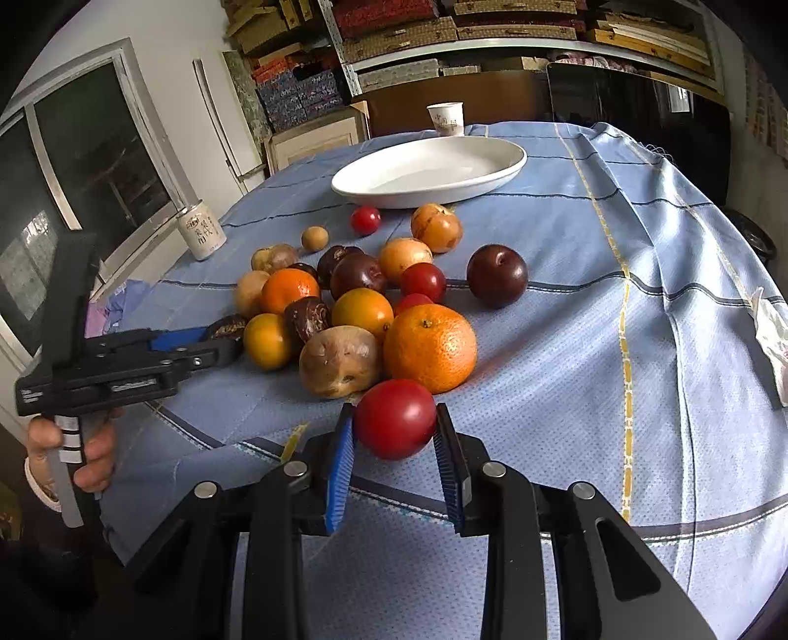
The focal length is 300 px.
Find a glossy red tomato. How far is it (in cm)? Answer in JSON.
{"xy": [394, 425], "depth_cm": 10.6}
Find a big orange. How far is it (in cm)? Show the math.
Location: (429, 347)
Edges: (388, 328), (475, 365)
Size in the image = sqrt((475 - 388)^2 + (365 - 328)^2) = 95 px
True size ≈ 4.6 cm
Distance from the camera = focal length * true size / size in the image = 300 * 4.6 / 95 = 14.5 cm
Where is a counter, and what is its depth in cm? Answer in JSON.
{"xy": [566, 345], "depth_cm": 14.9}
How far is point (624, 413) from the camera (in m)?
0.118
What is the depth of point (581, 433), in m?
0.120
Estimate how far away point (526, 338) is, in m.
0.163
